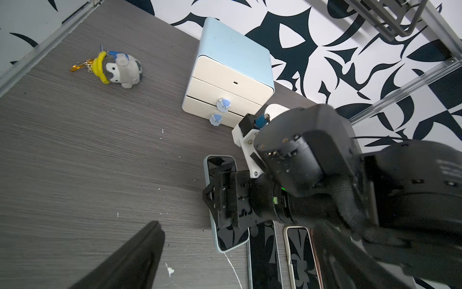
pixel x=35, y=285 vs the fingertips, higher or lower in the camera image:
lower
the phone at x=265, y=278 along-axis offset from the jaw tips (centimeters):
10
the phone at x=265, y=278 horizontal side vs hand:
right
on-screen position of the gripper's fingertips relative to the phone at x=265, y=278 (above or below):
above
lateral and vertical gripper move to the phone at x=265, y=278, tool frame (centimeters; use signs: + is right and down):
(6, 28)
